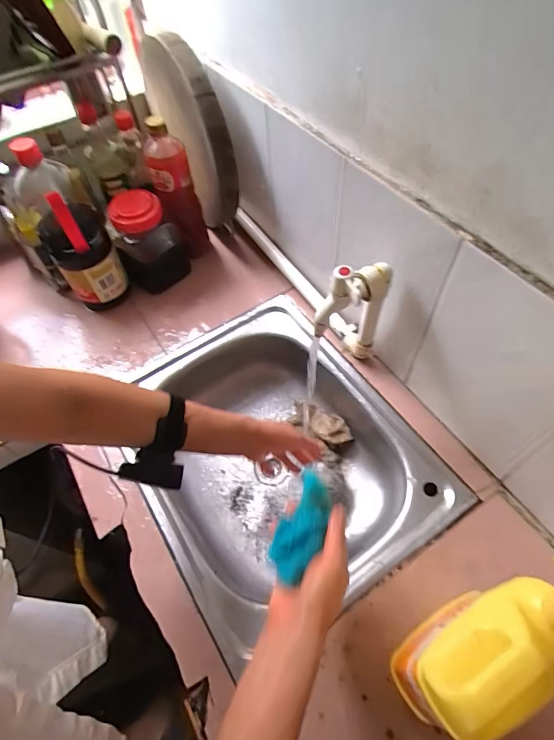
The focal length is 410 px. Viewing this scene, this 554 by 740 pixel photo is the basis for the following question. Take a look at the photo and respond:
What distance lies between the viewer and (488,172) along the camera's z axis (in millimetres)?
394

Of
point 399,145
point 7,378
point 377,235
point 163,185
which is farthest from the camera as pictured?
point 163,185

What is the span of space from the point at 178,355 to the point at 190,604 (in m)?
0.418

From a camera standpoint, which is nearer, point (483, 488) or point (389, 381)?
point (483, 488)

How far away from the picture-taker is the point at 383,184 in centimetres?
51.6

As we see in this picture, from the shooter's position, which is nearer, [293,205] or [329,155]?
[329,155]

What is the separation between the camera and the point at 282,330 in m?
0.789

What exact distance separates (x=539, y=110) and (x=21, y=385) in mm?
521

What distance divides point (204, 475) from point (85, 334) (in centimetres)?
36.5

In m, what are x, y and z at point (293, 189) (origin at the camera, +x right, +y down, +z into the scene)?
(0.029, -0.316, 0.719)

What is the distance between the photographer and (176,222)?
83.0cm

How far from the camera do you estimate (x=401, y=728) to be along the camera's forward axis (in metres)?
0.454

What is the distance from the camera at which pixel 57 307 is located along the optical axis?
2.793 ft

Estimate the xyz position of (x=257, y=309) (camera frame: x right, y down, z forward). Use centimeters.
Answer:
(-4.0, -12.0, 81.3)

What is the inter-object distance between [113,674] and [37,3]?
1208 millimetres

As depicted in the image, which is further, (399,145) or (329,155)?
(329,155)

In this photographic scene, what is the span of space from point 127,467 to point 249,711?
256 millimetres

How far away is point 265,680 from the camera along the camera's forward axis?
34.6cm

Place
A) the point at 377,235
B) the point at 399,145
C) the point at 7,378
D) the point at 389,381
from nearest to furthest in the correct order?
1. the point at 7,378
2. the point at 399,145
3. the point at 377,235
4. the point at 389,381

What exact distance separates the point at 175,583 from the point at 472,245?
54.9 cm

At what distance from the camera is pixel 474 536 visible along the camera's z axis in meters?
0.564

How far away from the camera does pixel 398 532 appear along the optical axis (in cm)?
57.0

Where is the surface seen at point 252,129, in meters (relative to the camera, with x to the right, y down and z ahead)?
(-0.044, -0.423, 0.721)
